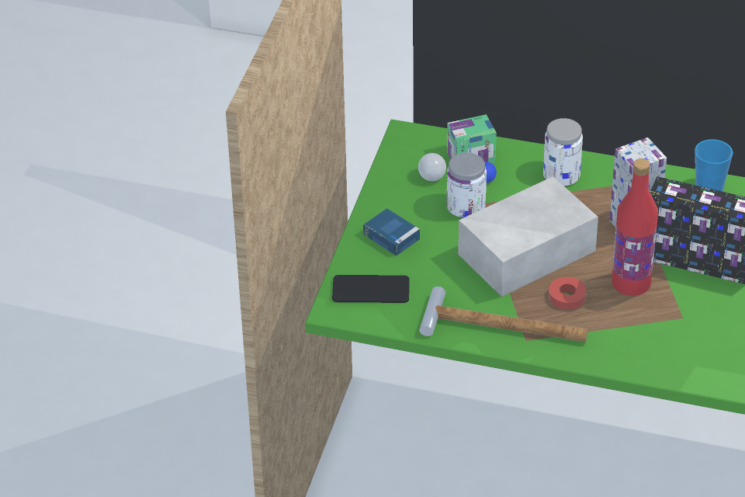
Depth of the box at 527,235 from the viewer, in metres? Reply in plain English. Maybe 4.25 meters.
Estimate the camera's range to the cup at 712,164. Use metres. Reply in plain English. I'd estimate 4.38 meters.
How far away from the viewer does the hammer at 492,321 sit, in metres? Reply in plain English. Maybe 4.19 meters.
